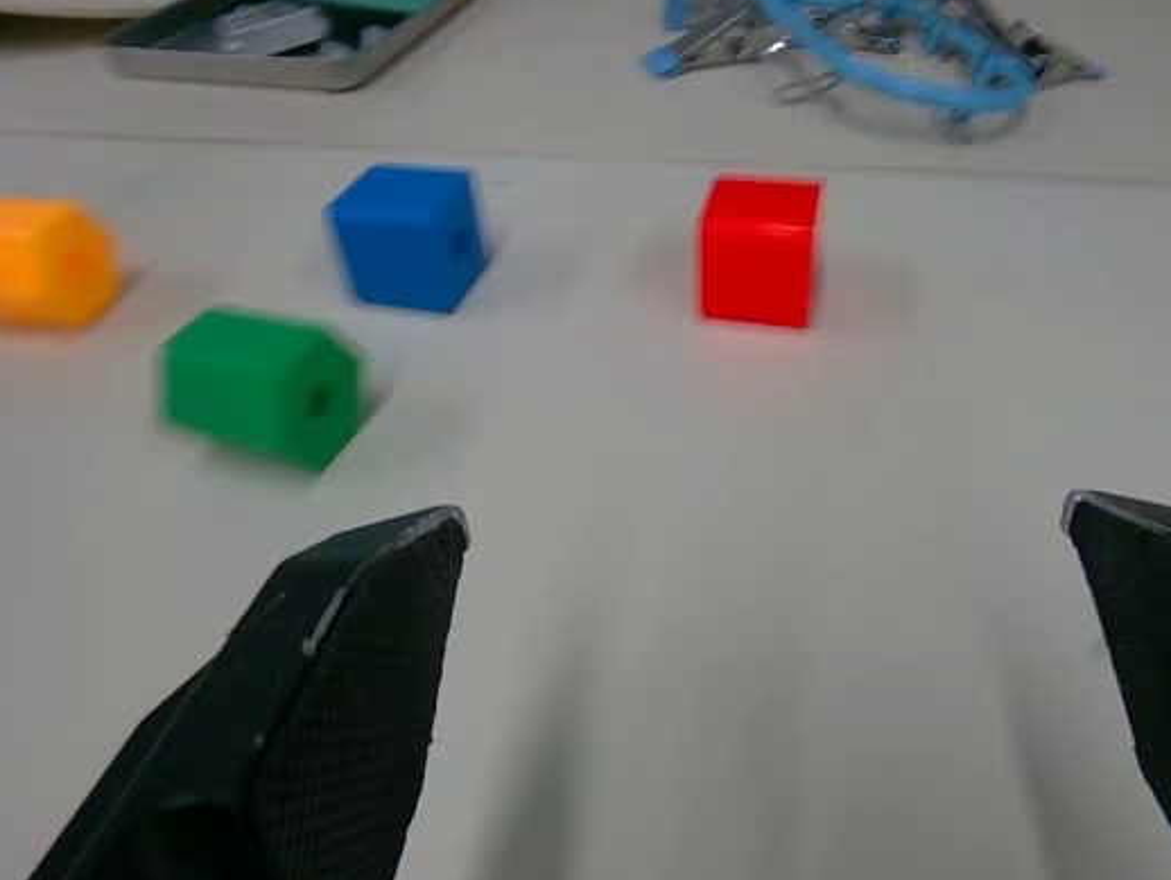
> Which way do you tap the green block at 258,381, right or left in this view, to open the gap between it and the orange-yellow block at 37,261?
right
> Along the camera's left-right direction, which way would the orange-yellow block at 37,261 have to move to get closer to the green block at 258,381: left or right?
right
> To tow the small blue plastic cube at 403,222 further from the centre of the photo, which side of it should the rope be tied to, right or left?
left
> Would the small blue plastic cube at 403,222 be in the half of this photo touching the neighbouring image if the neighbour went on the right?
no
